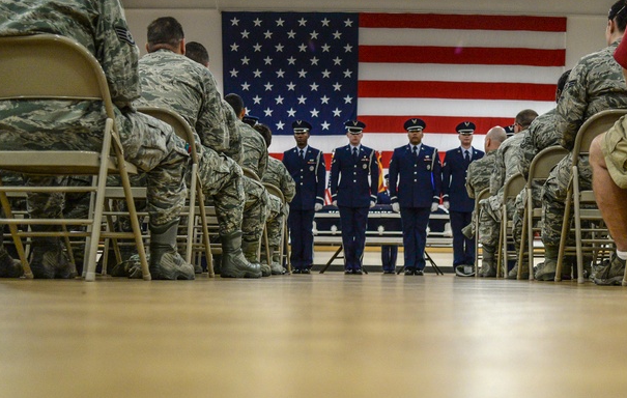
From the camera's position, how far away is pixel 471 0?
10.8m

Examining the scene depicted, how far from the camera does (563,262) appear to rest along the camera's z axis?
332 cm

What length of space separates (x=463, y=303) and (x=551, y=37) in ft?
33.8

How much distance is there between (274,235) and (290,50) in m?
5.80

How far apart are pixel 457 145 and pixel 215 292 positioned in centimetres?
929

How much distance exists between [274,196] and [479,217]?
1669mm

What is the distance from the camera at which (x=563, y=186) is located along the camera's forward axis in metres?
2.88

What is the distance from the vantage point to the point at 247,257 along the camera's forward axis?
12.5ft

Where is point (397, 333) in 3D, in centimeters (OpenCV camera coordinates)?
(7, 11, 61)

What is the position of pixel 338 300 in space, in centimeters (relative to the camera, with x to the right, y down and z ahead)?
(4, 16, 121)

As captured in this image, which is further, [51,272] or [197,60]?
[197,60]

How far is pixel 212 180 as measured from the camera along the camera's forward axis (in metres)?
3.06

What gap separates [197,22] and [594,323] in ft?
36.6

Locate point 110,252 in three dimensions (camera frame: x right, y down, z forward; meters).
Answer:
(-0.96, 0.26, 3.81)

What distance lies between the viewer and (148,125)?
2.34 meters

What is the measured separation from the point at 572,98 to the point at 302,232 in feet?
19.4

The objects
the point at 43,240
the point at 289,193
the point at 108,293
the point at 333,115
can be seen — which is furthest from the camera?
the point at 333,115

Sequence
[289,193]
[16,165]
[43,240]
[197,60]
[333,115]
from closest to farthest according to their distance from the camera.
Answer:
[16,165] < [43,240] < [197,60] < [289,193] < [333,115]

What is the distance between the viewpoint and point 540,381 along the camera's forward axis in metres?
0.35

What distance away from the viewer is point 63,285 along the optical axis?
1612mm

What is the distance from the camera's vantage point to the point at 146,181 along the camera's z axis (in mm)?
2516

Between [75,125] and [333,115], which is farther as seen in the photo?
[333,115]

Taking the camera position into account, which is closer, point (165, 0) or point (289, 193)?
point (289, 193)
